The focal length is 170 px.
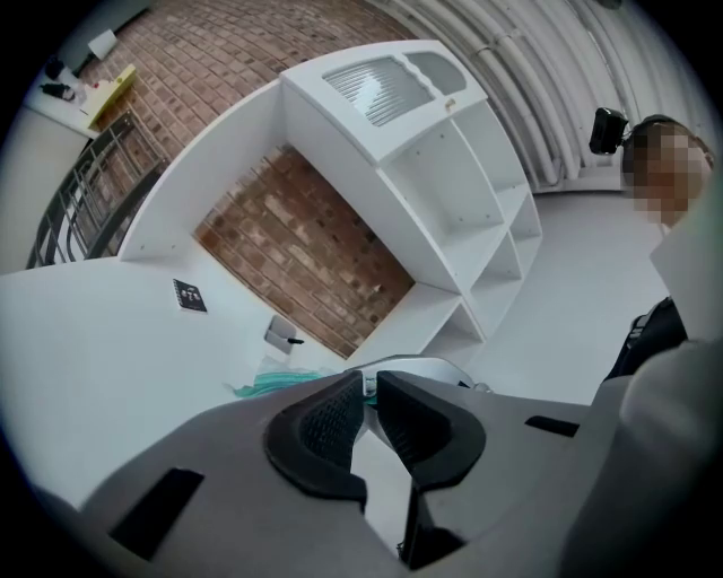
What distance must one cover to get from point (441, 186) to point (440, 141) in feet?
0.593

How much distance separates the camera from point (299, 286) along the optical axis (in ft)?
1.962

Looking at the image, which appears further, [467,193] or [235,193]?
[467,193]

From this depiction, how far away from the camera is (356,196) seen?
0.456m

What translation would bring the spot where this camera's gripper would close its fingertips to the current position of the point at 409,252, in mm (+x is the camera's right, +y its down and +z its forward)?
(122, -158, 393)

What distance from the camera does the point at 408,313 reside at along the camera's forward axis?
1.882ft

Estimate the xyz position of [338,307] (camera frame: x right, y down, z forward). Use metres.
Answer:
(-0.112, 0.083, 0.669)

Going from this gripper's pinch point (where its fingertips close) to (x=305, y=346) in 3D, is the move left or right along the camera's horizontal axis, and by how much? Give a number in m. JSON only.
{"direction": "left", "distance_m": 0.218}

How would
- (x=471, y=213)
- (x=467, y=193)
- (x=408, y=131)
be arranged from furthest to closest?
(x=471, y=213), (x=467, y=193), (x=408, y=131)

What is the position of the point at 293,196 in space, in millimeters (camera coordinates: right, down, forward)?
(-253, -310, 522)

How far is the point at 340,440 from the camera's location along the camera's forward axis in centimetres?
7.5

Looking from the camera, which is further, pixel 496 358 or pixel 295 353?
pixel 496 358

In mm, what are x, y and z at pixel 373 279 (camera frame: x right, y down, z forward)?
(28, -31, 695)

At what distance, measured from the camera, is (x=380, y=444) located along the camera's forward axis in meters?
0.415

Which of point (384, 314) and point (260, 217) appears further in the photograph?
point (384, 314)

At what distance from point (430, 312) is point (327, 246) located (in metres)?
0.420

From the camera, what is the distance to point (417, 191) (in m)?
0.599

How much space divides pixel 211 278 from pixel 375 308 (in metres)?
0.608

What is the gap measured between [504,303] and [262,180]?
40.56 inches

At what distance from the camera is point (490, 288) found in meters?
0.687

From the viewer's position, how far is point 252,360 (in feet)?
1.160

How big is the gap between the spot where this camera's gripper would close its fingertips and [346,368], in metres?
0.553

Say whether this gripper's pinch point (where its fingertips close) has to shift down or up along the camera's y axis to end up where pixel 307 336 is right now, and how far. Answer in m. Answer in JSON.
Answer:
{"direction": "down", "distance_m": 0.122}

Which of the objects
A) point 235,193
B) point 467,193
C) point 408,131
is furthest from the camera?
point 467,193

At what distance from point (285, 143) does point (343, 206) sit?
0.316 m

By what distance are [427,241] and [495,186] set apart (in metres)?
0.653

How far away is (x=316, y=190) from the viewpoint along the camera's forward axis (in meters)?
0.543
